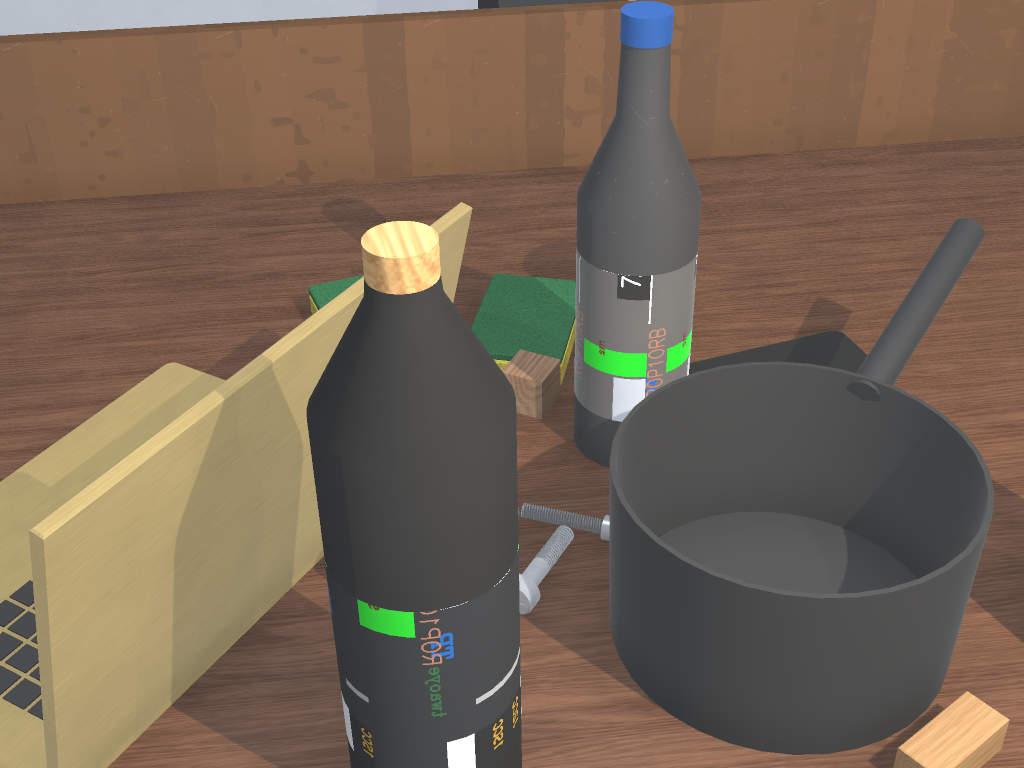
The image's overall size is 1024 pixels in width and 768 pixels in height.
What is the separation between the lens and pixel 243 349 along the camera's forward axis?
3.355 ft

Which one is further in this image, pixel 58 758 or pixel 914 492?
pixel 914 492

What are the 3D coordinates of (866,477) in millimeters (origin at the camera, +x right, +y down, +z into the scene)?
(214, 57, 808)

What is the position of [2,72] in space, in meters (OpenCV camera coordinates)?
(-0.442, -0.270, 1.160)

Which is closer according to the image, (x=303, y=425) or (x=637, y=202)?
(x=303, y=425)

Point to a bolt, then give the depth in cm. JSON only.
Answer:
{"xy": [568, 519], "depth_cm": 83.7}

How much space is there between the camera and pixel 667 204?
2.586 feet

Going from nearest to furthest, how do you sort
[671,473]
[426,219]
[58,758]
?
1. [58,758]
2. [671,473]
3. [426,219]

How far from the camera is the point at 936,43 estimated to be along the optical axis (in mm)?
1250

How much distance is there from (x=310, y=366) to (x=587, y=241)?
0.709 feet

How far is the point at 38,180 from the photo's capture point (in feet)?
4.003

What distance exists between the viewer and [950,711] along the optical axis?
689 millimetres

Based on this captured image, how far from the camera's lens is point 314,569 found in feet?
2.687

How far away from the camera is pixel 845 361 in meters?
0.982

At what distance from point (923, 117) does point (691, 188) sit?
58.9 centimetres

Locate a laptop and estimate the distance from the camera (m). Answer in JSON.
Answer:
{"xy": [161, 539], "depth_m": 0.627}

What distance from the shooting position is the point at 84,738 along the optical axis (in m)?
0.656

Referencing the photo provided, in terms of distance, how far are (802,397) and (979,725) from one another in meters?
0.214

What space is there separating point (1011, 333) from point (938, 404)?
121mm
